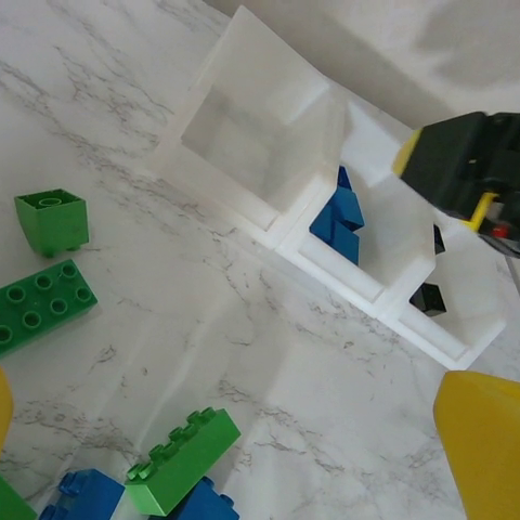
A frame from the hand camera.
> Would tapping the small green brick at x=52, y=220 from the right move it closer to the middle of the image?
A. yes
B. no
B
> If a gradient fades the image to black at its top edge, which of the green two-by-four brick at x=27, y=310 or the small green brick at x=52, y=220 would be dimmed more?
A. the small green brick
B. the green two-by-four brick
A
> If I drag the green two-by-four brick at x=27, y=310 straight away from the black brick at x=429, y=298, which way does it move in the image, right or left?
A. left
B. right
A
> Would a sideways shift to the camera's left take the gripper toward or away from the black brick at x=429, y=298?
A. toward
B. away from
B
> To crop this photo so the green two-by-four brick at x=27, y=310 is cut out but the long green brick at x=181, y=459 stays in, which side should be trimmed: left or right?
A. left
B. right
A
> To approach the small green brick at x=52, y=220 from its side facing away from the gripper, should you come in from the right or left, in the camera's view?
A. left
B. right
A
